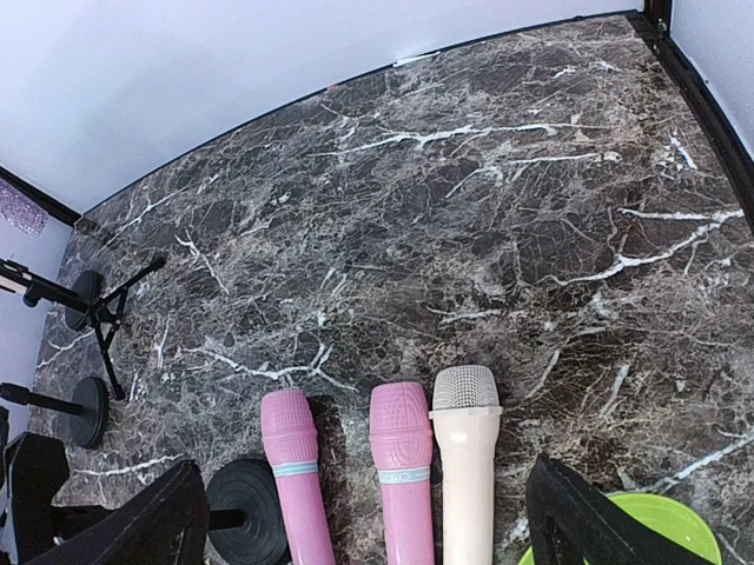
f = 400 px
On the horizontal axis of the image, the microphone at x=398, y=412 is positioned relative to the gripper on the right.
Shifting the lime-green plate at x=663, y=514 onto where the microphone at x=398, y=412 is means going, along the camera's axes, 169mm left, 62mm up and 81mm forward.
